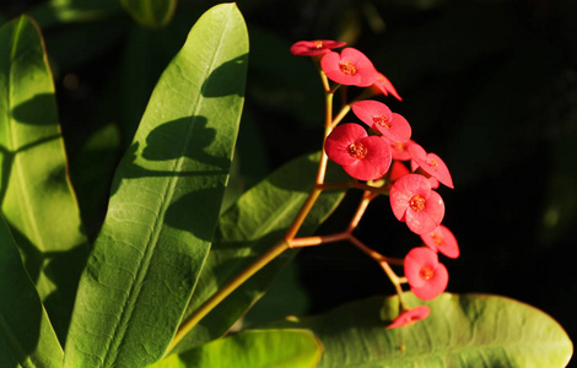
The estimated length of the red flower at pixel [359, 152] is 0.015 m.
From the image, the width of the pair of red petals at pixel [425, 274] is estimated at 0.010 m.
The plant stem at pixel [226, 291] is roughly 0.002 m across.
